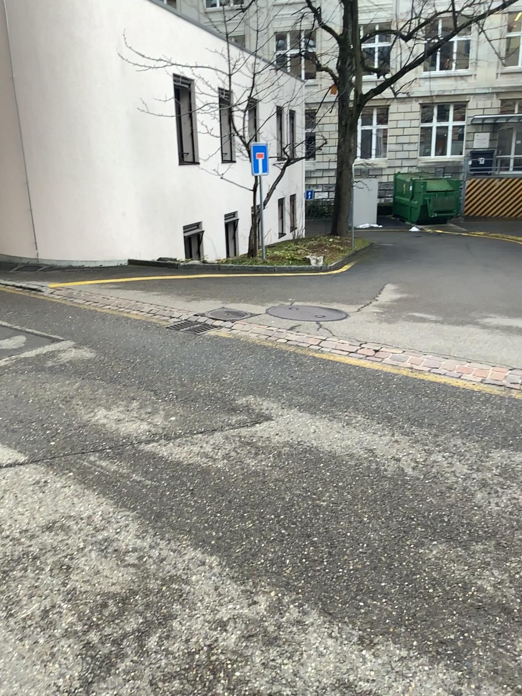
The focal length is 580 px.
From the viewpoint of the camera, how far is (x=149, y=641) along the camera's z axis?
6.69 feet

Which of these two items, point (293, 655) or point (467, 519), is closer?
point (293, 655)

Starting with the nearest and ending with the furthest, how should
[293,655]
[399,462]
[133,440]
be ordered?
1. [293,655]
2. [399,462]
3. [133,440]

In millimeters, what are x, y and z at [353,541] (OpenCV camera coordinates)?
(421, 902, 2602)

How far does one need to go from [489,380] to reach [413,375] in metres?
0.58

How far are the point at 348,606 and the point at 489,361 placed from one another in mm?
3248

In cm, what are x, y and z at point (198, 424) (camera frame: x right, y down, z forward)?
(-39, 54, 372)

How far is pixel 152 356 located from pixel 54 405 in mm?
1161

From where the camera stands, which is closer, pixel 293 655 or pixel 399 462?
pixel 293 655

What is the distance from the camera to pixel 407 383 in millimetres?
4422

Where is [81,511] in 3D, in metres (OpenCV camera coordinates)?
(-0.86, 0.82, 2.78)

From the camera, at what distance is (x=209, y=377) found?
14.7 feet

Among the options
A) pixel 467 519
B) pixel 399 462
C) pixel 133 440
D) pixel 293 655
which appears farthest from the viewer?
pixel 133 440

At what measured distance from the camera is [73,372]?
4500 millimetres

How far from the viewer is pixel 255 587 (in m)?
2.30

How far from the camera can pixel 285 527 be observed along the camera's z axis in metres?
2.69

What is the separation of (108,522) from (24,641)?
27.7 inches

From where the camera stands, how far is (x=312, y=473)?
3.16 metres

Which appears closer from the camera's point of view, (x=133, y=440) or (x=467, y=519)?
(x=467, y=519)

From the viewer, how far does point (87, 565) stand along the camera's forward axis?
2.41 meters

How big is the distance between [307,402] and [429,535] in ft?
5.08

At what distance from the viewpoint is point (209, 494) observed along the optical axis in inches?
116

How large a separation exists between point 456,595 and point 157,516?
1.35 m
